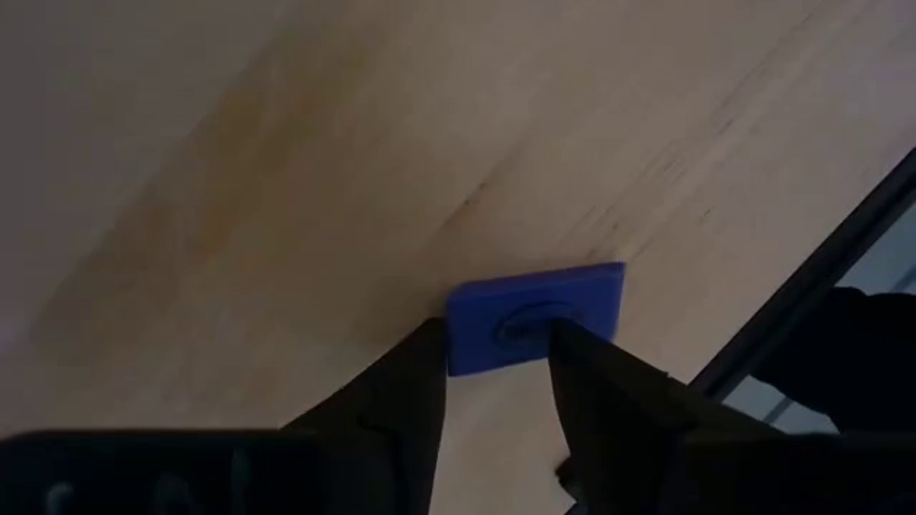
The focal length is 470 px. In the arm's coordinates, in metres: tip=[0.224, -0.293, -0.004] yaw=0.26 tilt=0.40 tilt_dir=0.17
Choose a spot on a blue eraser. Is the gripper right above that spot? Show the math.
Blue eraser: pixel (501, 309)
Going straight down, the gripper lands at: (503, 342)
Gap right in the image ≈ -0.003 m
Gap up in the image ≈ 0.011 m
Image right, in the arm's axes = (cos(yaw), sin(yaw)) = (cos(0.26), sin(0.26)) = (0.966, 0.257)
Image up, in the arm's axes = (-sin(yaw), cos(yaw)) = (-0.257, 0.966)
Move = gap right * image right + gap up * image up = -0.003 * (0.966, 0.257) + 0.011 * (-0.257, 0.966) = (-0.006, 0.010) m
Goal = tip + move = (0.224, -0.293) + (-0.006, 0.010) = (0.218, -0.283) m
Distance to move = sqrt((-0.006)^2 + 0.010^2) = 0.012 m
Lined up (within 0.02 m)? 0.012 < 0.02, so yes
